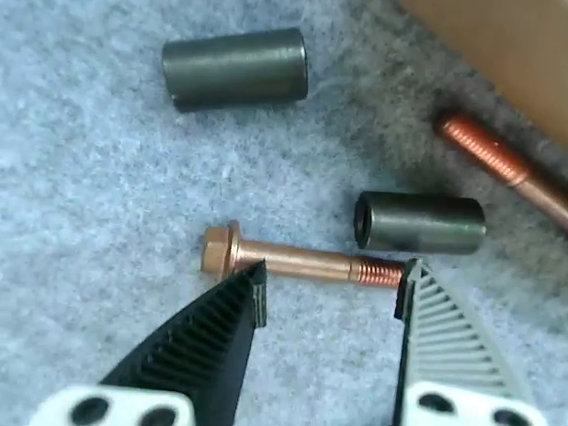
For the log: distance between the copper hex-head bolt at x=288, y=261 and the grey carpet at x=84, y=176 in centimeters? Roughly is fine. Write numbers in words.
six centimetres

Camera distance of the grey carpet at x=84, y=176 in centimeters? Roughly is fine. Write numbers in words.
twelve centimetres

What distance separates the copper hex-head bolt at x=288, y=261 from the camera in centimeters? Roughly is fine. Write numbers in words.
thirteen centimetres

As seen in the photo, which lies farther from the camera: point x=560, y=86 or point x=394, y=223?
point x=394, y=223

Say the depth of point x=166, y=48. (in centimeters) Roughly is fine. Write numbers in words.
ten centimetres

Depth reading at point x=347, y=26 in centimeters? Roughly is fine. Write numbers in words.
eleven centimetres

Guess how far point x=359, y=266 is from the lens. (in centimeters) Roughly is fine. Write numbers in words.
thirteen centimetres

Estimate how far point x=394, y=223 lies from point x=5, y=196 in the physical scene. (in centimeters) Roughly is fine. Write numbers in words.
eleven centimetres

